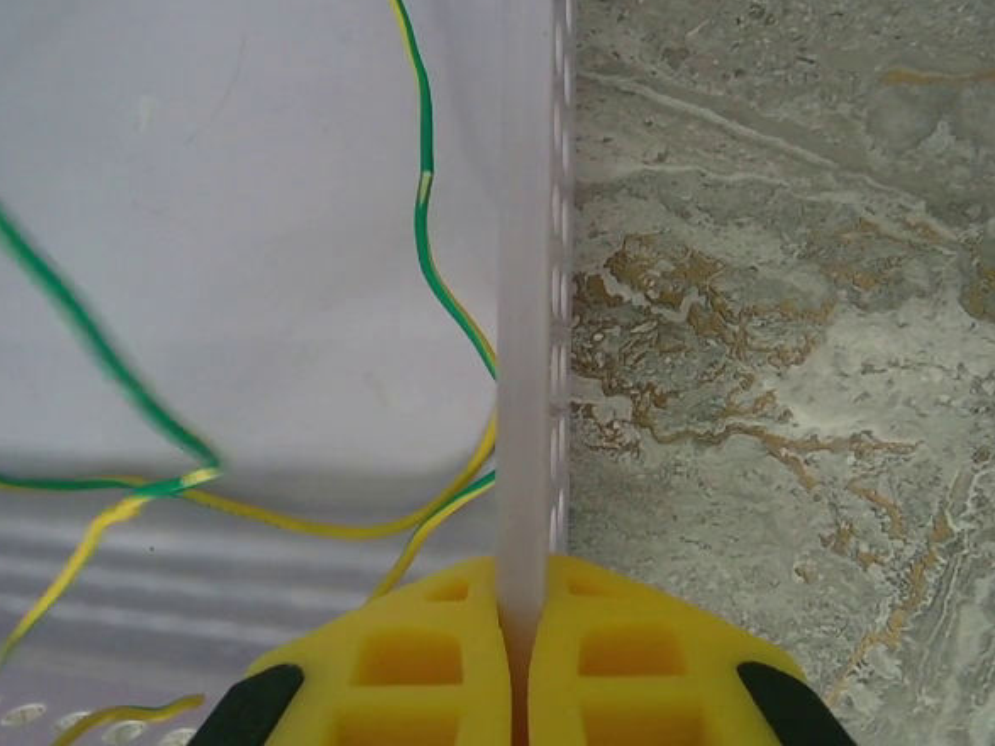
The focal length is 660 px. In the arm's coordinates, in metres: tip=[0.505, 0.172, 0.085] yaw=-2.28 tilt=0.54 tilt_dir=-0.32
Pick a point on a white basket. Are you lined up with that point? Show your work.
White basket: pixel (194, 114)
Going straight down, the gripper lands at: (578, 503)
Offset right in the picture ≈ -0.099 m
Offset up in the picture ≈ 0.103 m
Picture right, in the arm's axes = (cos(yaw), sin(yaw)) = (cos(-2.28), sin(-2.28)) = (-0.651, -0.759)
Picture up, in the arm's axes = (-sin(yaw), cos(yaw)) = (0.759, -0.651)
Move = offset right × picture right + offset up × picture up = -0.099 × (-0.651, -0.759) + 0.103 × (0.759, -0.651) = (0.143, 0.008) m
Target = tip + move = (0.505, 0.172) + (0.143, 0.008) = (0.648, 0.180) m
Length of the move = √(0.143² + 0.008²) = 0.143 m
Lined up (within 0.02 m)? 0.143 ≥ 0.02, so no
